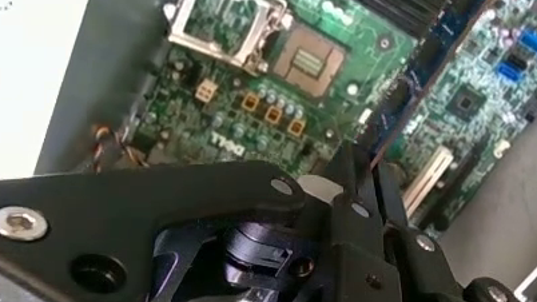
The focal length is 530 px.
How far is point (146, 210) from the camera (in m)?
0.085
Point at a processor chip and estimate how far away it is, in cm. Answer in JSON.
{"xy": [309, 62], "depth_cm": 36.3}
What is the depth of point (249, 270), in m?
0.109
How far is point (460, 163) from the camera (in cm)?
39.1
